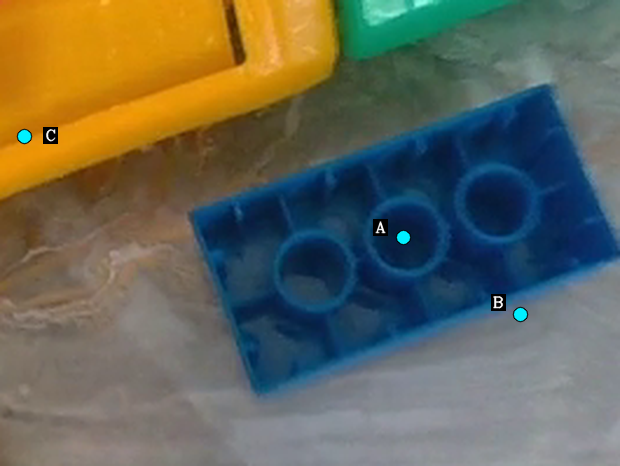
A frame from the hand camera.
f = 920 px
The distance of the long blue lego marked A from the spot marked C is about 2.5 inches.
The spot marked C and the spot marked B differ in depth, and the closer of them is the spot marked C.
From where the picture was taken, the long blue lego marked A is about 6.2 inches away.
